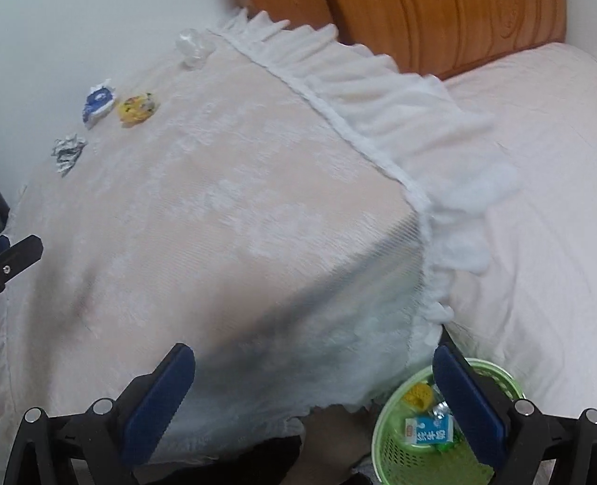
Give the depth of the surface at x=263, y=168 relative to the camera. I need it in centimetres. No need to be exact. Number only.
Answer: 22
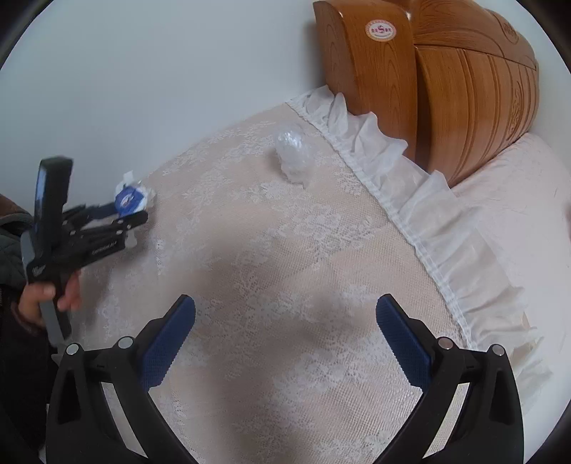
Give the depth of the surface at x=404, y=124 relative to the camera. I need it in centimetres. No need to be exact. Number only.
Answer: 31
